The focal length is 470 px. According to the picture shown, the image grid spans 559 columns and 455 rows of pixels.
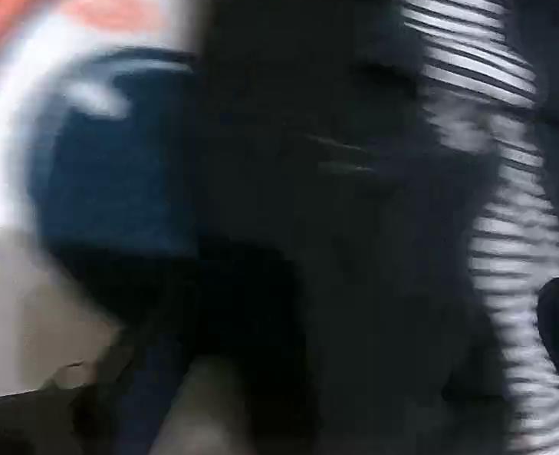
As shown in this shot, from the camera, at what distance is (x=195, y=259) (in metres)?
0.113

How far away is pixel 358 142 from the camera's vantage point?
0.125 m

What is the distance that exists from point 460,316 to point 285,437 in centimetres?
5.5

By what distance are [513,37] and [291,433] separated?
0.464 feet

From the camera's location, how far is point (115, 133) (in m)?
0.118

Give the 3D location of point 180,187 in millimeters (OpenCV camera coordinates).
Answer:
(-25, -9, 117)

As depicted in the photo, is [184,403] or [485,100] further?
[485,100]

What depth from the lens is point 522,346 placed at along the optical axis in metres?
0.117

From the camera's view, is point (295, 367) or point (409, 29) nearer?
point (295, 367)

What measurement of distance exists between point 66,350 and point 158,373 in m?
0.030

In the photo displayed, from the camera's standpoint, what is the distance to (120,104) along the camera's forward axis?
12.0 cm

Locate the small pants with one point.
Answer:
[379,160]

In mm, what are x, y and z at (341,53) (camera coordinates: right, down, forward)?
(17, -51, 130)

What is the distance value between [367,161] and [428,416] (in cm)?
6.9

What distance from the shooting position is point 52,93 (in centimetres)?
11.7

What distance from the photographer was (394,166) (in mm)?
125

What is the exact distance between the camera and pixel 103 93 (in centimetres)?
12.0
